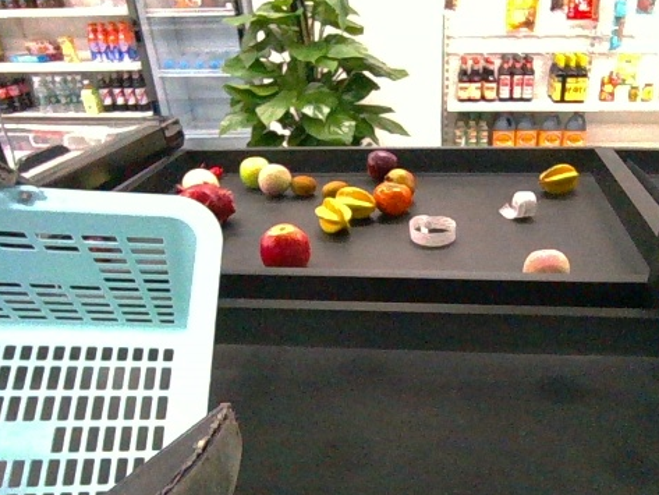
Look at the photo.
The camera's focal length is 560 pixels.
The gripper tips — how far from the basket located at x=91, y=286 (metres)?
0.425
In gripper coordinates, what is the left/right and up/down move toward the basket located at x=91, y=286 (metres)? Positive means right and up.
(-0.260, -0.144)
